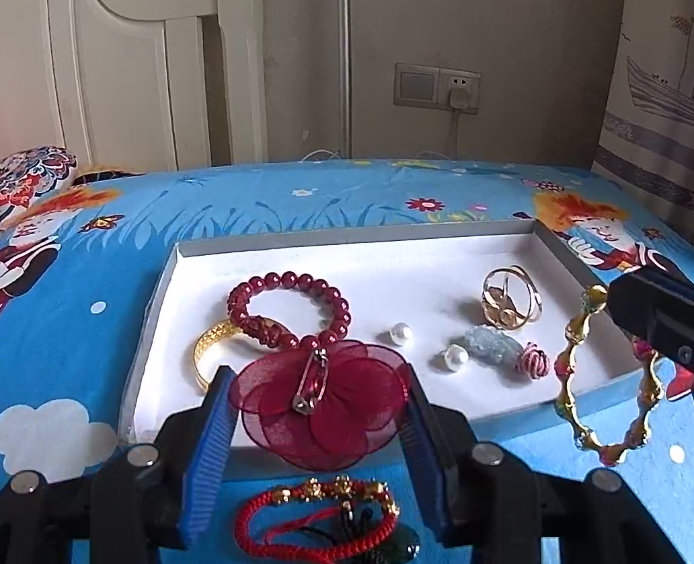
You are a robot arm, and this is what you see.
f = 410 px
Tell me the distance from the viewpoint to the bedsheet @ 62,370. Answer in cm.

21.4 centimetres

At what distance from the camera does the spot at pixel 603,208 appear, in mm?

453 millimetres

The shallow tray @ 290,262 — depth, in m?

0.295 metres

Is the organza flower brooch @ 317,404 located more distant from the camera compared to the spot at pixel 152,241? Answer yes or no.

No

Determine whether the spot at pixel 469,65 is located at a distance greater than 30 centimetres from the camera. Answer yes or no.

Yes

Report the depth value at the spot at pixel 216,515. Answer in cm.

15.5 centimetres

